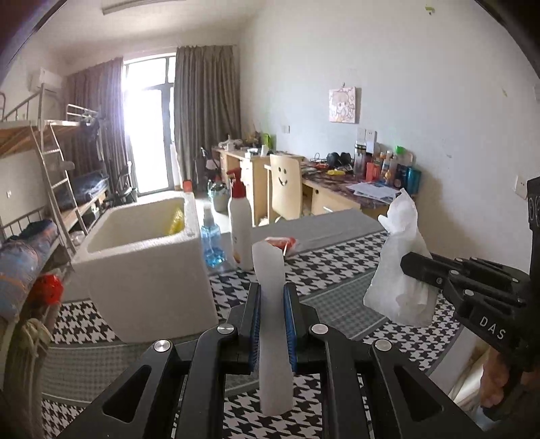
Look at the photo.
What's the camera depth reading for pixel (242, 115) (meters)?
3.3

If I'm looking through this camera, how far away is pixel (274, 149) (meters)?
2.5

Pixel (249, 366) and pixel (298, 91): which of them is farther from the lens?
pixel (298, 91)

